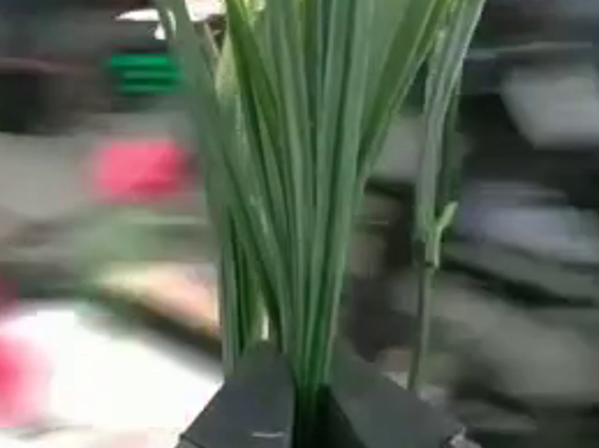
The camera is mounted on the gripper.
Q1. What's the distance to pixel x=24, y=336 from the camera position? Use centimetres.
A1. 79.5 cm

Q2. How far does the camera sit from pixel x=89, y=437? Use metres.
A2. 0.674 m

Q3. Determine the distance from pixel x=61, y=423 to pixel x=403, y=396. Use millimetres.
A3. 658 mm

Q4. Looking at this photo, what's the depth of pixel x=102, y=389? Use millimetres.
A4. 752 mm

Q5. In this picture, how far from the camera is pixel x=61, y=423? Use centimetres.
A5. 67.7 cm

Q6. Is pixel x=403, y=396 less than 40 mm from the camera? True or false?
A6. false

